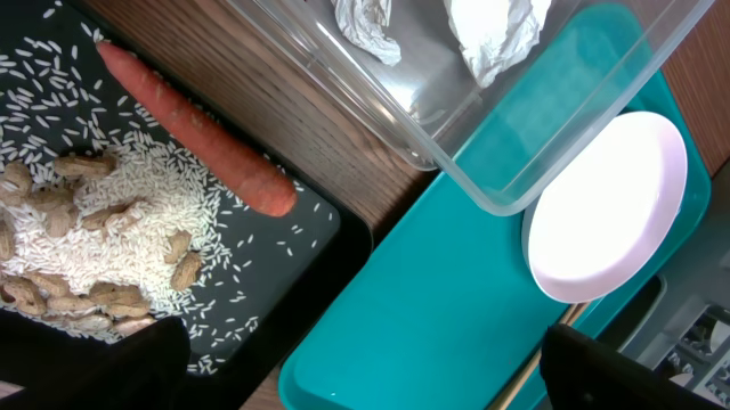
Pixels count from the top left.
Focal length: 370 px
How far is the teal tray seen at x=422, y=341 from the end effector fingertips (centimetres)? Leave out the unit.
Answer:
27
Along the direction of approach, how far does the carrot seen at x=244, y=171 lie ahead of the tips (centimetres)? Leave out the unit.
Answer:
13
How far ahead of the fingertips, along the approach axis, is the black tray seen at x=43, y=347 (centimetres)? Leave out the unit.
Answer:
9
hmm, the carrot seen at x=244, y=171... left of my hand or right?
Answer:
left
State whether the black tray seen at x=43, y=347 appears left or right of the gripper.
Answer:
left
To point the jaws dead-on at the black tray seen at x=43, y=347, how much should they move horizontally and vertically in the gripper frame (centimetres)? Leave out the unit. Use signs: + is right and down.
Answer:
(-20, 11)
